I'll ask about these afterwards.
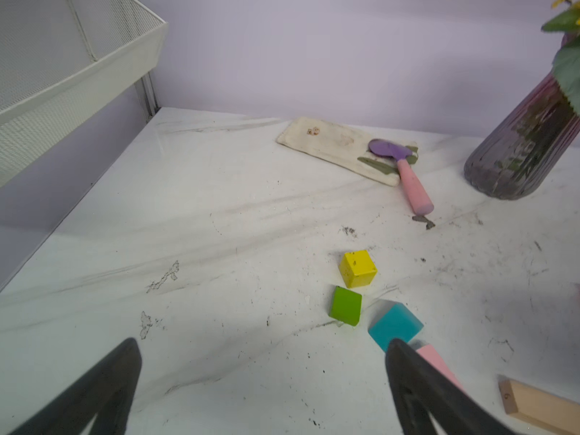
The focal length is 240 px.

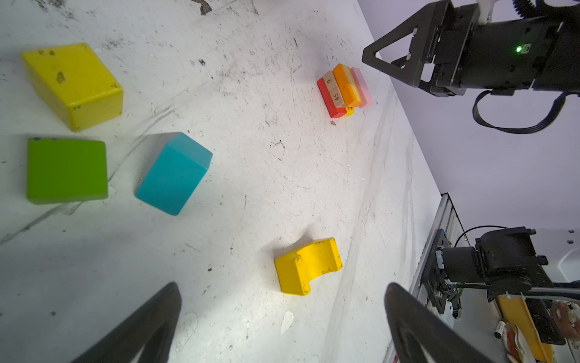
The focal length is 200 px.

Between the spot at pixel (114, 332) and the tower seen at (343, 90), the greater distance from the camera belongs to the tower seen at (343, 90).
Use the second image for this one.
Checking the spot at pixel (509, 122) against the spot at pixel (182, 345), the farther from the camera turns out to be the spot at pixel (509, 122).
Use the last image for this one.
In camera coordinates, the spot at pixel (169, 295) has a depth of 87 mm.
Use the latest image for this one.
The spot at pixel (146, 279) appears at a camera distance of 127 mm.
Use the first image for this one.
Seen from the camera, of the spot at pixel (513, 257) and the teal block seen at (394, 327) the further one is the spot at pixel (513, 257).
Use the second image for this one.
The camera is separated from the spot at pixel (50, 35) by 131 mm.
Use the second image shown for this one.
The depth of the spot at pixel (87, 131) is 129 mm.
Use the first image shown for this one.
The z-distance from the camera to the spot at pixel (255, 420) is 211 mm.
